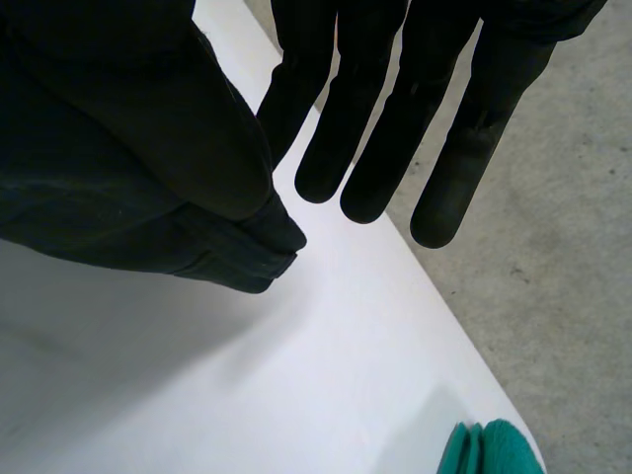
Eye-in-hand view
| measured depth of the surface at <476, 392> | 17.9 inches |
| measured depth of the surface at <205, 319> | 7.8 inches |
| measured depth of the surface at <345, 417> | 9.5 inches |
| measured depth of the surface at <429, 144> | 21.7 inches |
| measured depth of the surface at <319, 346> | 10.3 inches |
| measured depth of the surface at <337, 274> | 13.5 inches |
| the surface at <556, 150> camera depth | 19.2 inches |
| 3D distance between the surface at <205, 319> and the surface at <337, 274> | 6.4 inches |
